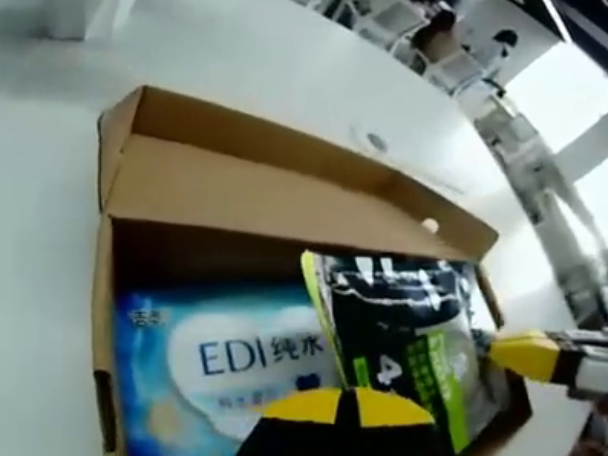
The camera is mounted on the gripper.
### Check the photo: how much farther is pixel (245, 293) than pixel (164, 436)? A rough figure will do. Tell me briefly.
6 centimetres.

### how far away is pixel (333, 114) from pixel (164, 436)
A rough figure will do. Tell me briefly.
I'd say 45 centimetres.

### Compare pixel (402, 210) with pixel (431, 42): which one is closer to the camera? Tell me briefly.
Pixel (402, 210), by the look of it.

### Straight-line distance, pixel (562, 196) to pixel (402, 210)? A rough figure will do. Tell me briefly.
497 centimetres

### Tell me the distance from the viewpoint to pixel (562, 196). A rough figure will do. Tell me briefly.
It's 364 centimetres away.

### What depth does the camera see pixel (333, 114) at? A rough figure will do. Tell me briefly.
Pixel (333, 114) sits about 46 centimetres away.

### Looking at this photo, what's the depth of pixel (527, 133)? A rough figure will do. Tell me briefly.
It's about 375 centimetres away.

